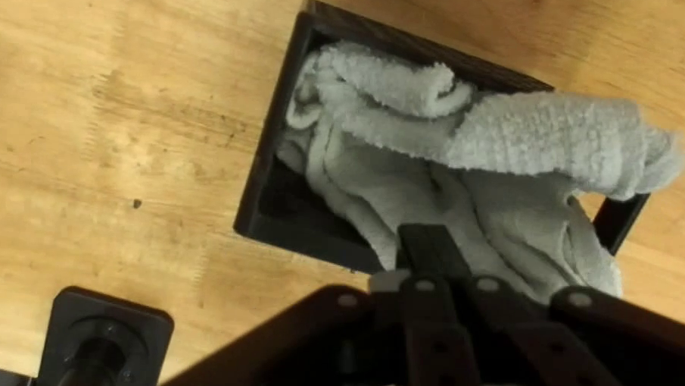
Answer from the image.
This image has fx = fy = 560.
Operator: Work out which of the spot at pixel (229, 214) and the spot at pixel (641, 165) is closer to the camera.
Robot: spot at pixel (641, 165)
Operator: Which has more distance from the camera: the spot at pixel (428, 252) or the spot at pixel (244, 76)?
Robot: spot at pixel (244, 76)
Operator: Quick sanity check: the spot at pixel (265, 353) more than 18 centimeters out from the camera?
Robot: nope
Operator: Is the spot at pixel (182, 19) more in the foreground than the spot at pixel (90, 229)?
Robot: yep
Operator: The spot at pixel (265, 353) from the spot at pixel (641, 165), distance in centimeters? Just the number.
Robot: 12.4
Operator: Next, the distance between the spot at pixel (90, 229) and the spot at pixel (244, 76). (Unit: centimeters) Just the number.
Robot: 13.6
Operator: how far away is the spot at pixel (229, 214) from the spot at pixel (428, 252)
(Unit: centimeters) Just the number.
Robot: 21.0
